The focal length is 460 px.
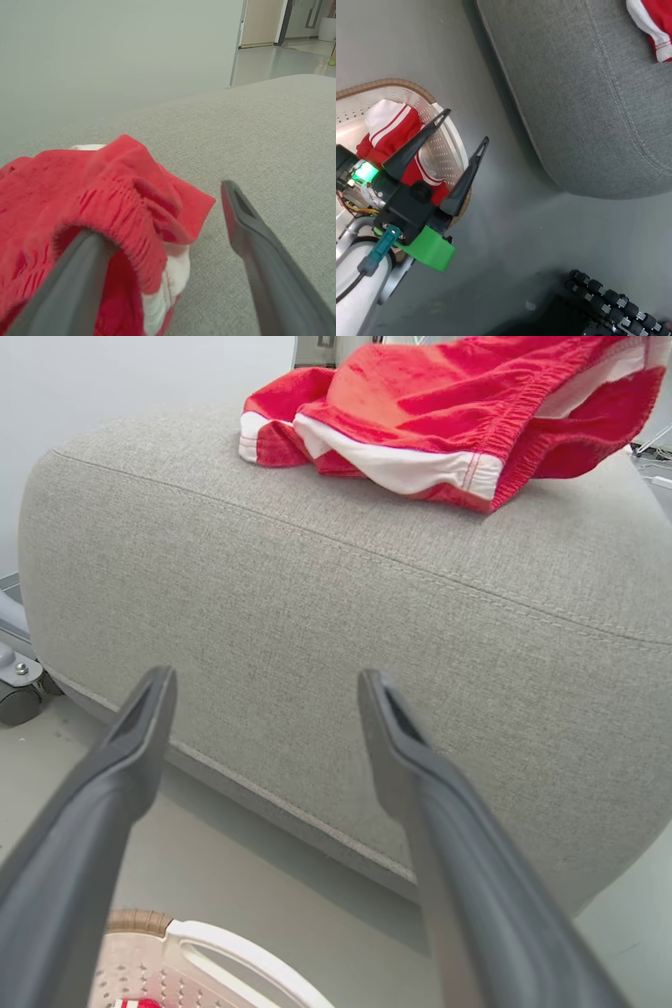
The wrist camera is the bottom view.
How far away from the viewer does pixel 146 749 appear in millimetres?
78

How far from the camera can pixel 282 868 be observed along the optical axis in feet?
1.48

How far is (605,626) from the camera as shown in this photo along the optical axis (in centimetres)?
26.5

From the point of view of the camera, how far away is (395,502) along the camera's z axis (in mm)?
296

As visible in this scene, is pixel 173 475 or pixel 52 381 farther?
pixel 52 381

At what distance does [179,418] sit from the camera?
360mm

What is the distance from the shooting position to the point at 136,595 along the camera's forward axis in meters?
0.32

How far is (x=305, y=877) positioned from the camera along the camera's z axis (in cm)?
45.1

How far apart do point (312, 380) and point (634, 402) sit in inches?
8.17

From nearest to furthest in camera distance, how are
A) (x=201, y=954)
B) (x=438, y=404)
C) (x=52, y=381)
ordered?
(x=201, y=954)
(x=438, y=404)
(x=52, y=381)

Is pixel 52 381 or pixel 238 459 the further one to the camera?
pixel 52 381

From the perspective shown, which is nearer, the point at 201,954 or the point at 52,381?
the point at 201,954

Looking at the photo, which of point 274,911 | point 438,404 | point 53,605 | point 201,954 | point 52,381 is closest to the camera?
point 201,954

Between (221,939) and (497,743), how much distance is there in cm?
18.4

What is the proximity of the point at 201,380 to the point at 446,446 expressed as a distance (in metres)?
0.79

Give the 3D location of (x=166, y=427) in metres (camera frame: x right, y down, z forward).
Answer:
(-0.136, -0.200, 0.347)

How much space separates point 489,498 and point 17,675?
1.657 feet

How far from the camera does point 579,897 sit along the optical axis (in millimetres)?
331

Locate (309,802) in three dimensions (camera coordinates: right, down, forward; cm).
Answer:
(-2.0, 9.9, 35.3)

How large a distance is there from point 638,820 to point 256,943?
0.30 m

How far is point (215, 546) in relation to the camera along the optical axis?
0.962 ft

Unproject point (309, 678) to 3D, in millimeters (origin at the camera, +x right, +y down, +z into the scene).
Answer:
(-17, 4, 296)

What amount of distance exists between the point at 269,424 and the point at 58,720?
425mm
